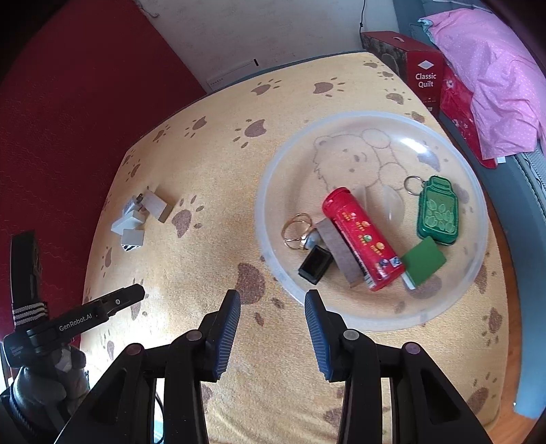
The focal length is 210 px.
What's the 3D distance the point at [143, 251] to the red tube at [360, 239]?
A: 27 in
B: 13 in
B
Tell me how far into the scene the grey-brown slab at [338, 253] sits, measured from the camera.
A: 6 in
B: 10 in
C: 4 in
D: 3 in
A
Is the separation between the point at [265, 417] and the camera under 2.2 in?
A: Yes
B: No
B
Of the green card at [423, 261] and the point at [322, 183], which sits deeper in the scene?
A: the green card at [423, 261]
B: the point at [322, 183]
B
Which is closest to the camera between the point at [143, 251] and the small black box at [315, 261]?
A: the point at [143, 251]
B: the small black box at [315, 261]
B
